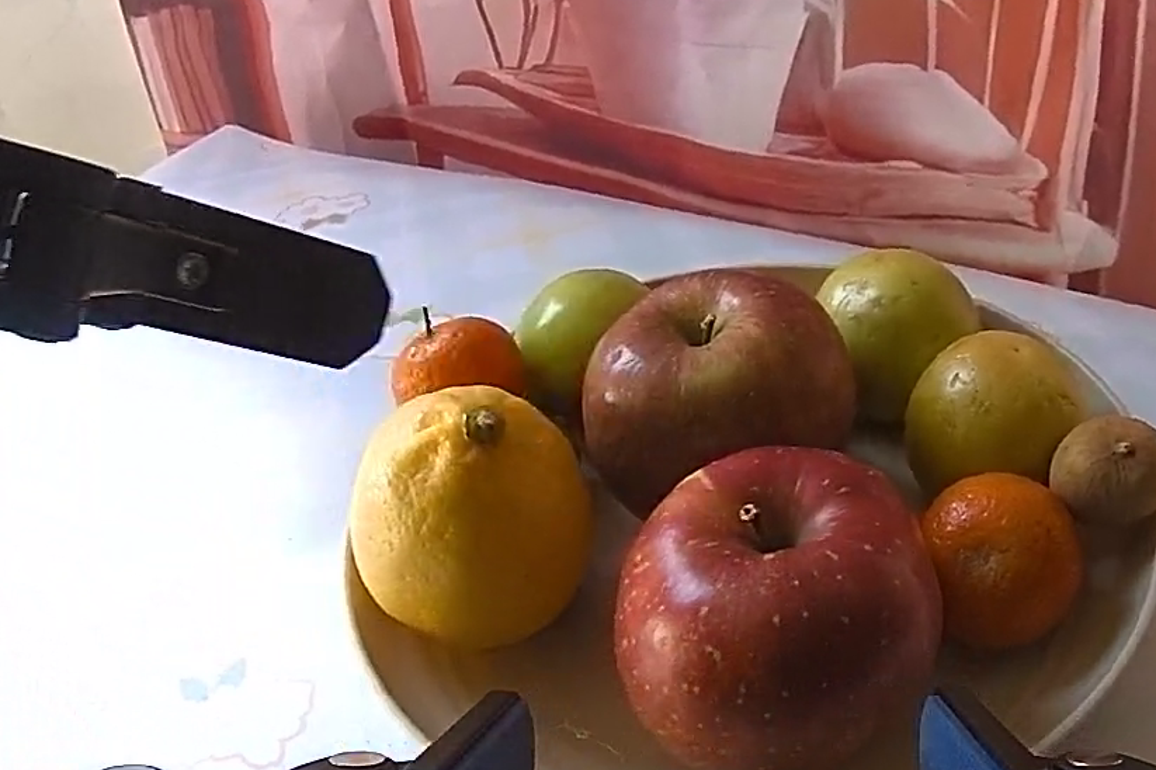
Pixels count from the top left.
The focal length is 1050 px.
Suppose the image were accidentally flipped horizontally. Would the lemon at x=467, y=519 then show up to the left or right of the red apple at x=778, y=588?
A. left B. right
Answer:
B. right
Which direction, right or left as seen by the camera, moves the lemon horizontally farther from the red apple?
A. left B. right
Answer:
A. left
